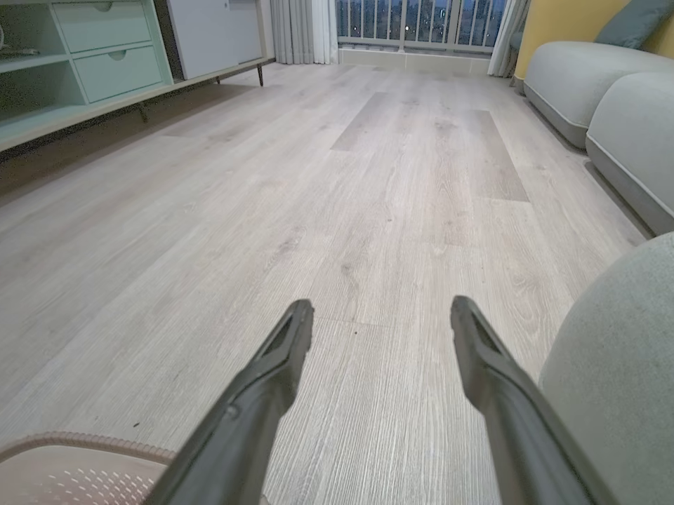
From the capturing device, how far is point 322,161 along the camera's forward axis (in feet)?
4.498

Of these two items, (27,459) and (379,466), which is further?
(379,466)

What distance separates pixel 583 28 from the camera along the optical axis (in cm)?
209.5

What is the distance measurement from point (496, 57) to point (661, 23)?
62.46 inches

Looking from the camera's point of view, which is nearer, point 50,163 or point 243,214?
point 243,214

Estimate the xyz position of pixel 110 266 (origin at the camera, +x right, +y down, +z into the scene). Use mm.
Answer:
(-509, 32, 853)

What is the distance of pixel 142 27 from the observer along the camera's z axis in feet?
4.736

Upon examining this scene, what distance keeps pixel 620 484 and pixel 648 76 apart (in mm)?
1362

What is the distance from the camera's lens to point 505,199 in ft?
3.535

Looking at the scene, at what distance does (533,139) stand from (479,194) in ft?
2.499

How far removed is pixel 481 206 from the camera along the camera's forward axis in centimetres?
104.0

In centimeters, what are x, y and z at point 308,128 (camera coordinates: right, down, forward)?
(-13.2, -59.7, 172.4)

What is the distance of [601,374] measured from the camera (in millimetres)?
274

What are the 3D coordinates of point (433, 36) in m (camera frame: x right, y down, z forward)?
(0.982, -2.202, 3.451)

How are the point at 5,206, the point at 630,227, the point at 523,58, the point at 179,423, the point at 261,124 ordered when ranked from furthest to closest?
the point at 523,58 → the point at 261,124 → the point at 5,206 → the point at 630,227 → the point at 179,423

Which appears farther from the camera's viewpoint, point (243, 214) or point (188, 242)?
point (243, 214)

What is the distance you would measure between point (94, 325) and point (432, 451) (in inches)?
25.15

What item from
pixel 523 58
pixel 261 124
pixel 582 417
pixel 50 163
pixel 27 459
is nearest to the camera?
pixel 582 417

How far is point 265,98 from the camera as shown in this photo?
2.252m

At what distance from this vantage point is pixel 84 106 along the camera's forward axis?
4.215 feet

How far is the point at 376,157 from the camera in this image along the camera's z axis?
1.395m

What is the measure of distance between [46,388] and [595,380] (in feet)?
2.467

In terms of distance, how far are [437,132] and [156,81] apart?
4.156ft
